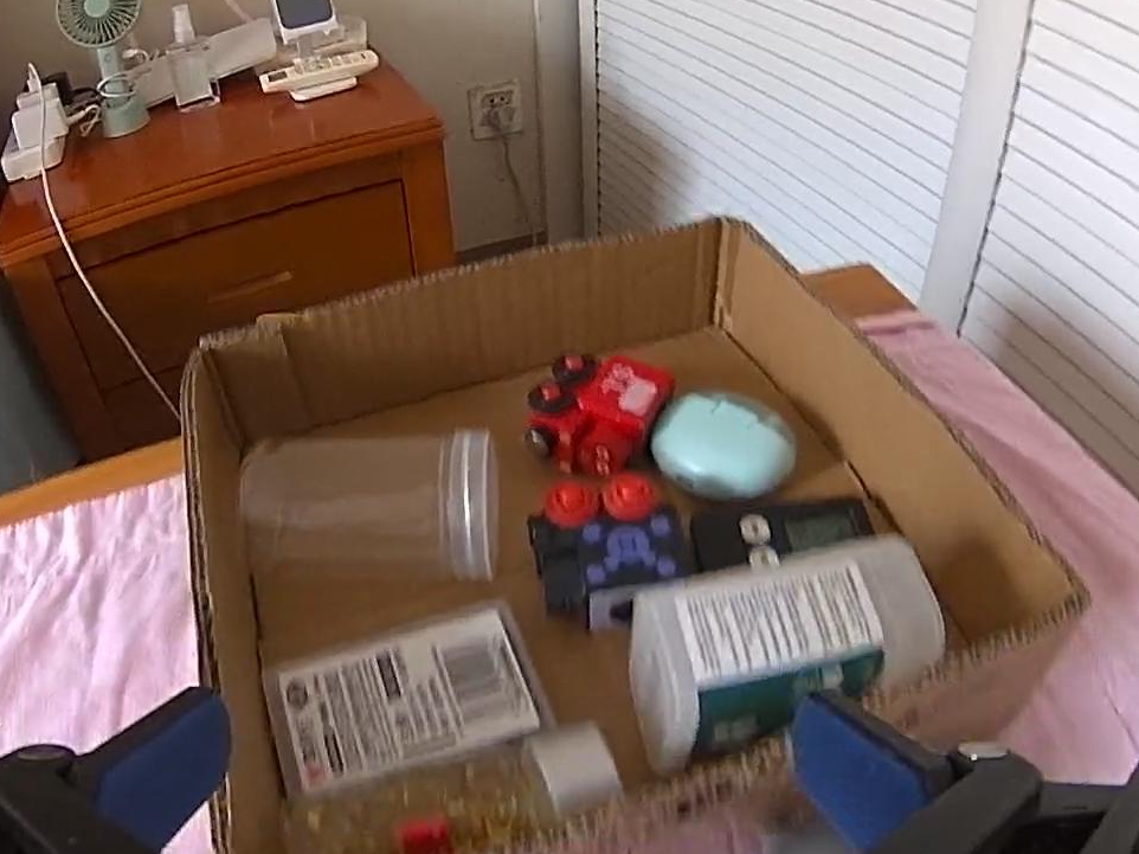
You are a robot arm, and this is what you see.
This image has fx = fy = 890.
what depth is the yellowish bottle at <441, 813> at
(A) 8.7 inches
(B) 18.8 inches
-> A
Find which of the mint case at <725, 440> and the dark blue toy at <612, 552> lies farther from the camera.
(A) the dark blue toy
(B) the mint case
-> B
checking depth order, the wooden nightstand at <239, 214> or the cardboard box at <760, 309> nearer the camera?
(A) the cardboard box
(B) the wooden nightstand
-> A
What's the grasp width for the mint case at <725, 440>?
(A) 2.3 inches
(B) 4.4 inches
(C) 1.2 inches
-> A
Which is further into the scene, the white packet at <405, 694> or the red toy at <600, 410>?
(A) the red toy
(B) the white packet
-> A
